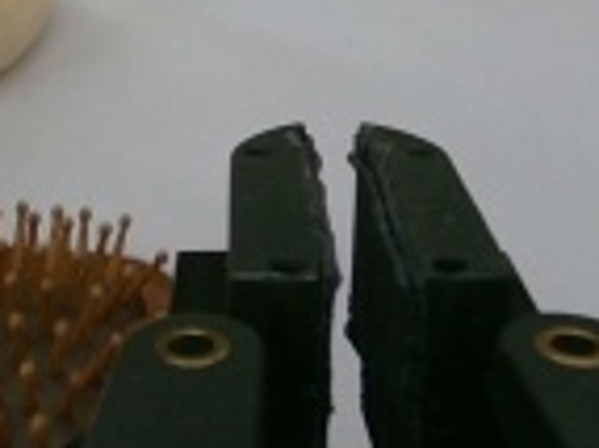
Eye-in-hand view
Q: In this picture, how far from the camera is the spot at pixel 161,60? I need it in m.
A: 0.290 m
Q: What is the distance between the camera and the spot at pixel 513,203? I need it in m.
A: 0.259 m
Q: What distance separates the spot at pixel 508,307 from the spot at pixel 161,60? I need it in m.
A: 0.230 m
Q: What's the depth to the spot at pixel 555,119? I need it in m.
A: 0.286 m
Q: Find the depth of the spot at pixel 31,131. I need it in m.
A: 0.263 m
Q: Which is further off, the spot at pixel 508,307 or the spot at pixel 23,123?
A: the spot at pixel 23,123
